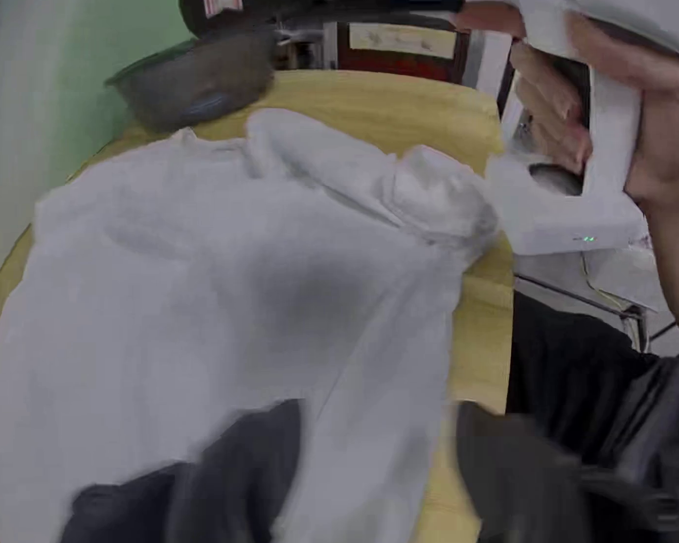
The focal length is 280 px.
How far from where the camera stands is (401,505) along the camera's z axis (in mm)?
102

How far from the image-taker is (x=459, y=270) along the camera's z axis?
0.181 metres

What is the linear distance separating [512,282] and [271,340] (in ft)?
0.566

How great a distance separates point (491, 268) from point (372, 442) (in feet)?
0.485

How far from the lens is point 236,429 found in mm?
83

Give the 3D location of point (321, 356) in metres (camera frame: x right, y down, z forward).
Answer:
(-0.011, 0.049, 0.156)

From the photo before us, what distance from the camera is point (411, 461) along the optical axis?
116mm

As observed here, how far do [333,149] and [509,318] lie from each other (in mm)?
197

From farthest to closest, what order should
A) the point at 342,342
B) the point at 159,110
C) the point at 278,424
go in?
the point at 159,110, the point at 342,342, the point at 278,424

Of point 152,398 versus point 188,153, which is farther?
point 188,153

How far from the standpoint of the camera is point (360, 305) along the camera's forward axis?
0.565 feet

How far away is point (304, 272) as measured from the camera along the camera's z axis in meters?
0.190

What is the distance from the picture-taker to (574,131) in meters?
0.093

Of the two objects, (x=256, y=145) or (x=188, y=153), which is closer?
(x=256, y=145)

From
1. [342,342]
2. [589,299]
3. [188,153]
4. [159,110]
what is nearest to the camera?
[342,342]

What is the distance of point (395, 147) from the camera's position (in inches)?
11.70

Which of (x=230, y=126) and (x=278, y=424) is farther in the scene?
(x=230, y=126)

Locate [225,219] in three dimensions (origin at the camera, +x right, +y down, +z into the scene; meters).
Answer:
(-0.098, -0.044, 0.226)

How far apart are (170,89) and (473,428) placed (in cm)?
52.7

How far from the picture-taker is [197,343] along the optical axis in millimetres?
164

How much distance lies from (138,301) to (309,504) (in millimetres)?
185

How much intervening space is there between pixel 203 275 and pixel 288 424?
5.63 inches

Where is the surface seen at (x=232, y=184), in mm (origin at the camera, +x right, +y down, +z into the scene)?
(-106, -85, 254)
